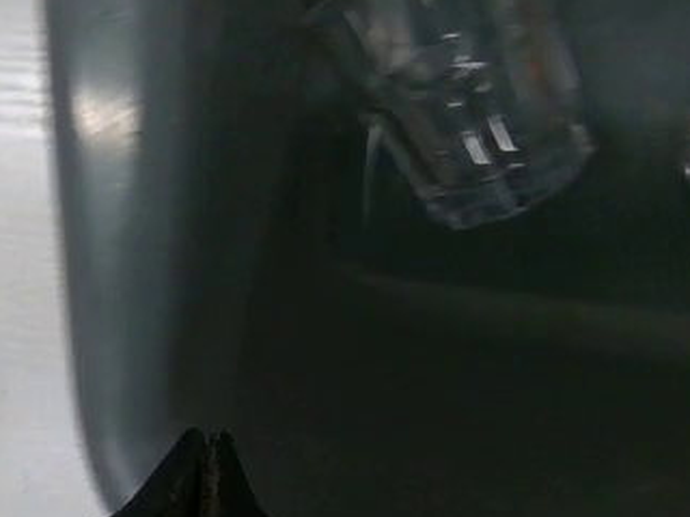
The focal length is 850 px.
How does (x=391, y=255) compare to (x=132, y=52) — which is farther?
(x=391, y=255)

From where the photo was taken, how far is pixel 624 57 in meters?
0.274

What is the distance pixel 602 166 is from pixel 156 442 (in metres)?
0.175

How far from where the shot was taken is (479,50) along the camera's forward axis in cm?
27.5

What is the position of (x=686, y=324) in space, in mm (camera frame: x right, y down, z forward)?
(110, 22, 289)

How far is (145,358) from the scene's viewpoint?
174 millimetres

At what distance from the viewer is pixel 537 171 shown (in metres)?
0.283

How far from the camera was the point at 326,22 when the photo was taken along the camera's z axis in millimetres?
268

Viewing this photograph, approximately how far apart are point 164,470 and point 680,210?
0.711ft

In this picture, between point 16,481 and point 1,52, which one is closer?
point 1,52

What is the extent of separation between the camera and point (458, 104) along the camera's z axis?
0.915ft

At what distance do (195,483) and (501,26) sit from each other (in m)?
0.202

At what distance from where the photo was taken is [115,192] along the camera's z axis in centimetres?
16.7

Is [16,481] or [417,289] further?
[16,481]

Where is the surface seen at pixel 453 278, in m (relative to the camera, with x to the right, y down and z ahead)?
(0.035, 0.007, 0.290)

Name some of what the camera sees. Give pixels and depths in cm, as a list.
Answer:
- black dish (583, 382): 26.8 cm
- plastic bin (121, 210): 16.8 cm

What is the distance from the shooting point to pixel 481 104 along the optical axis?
27.9cm

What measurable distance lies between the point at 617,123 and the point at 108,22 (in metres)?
0.175
